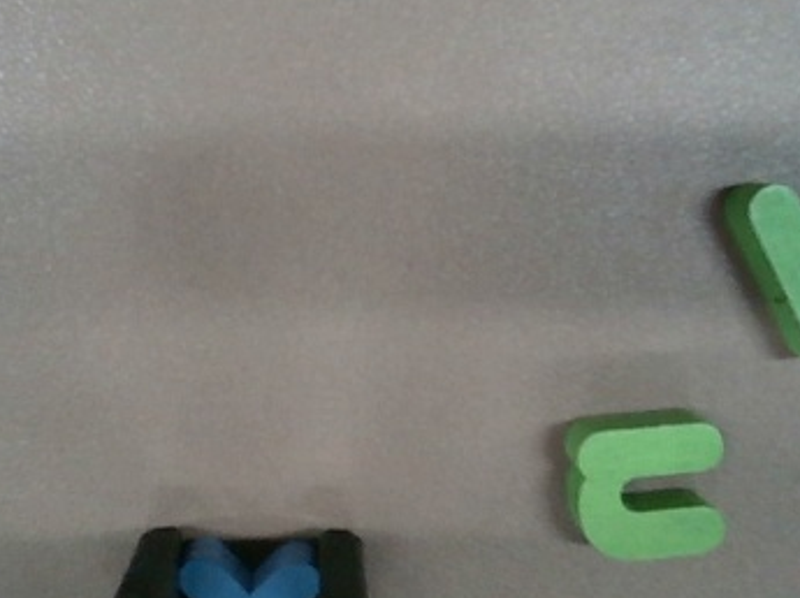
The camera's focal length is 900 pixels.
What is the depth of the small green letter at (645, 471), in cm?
15.0
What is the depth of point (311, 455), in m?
0.15
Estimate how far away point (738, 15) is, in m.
0.14
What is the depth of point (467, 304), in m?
0.15
